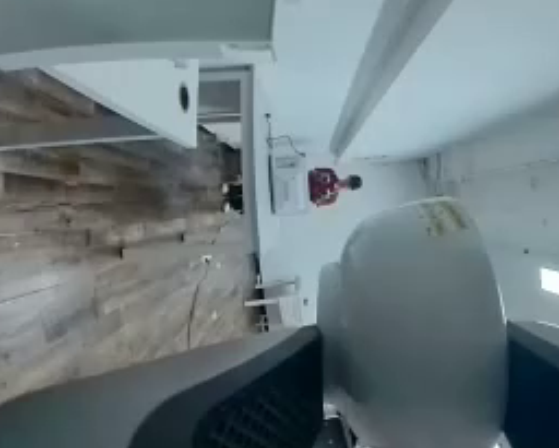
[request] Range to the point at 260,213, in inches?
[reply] 73.8 inches
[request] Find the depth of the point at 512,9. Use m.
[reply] 0.720 meters
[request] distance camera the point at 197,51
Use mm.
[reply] 178 millimeters
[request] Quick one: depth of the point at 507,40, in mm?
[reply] 922 millimeters
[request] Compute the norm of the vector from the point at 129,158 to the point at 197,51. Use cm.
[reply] 193.2 centimeters
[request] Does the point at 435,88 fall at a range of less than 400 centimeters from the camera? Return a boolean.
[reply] true
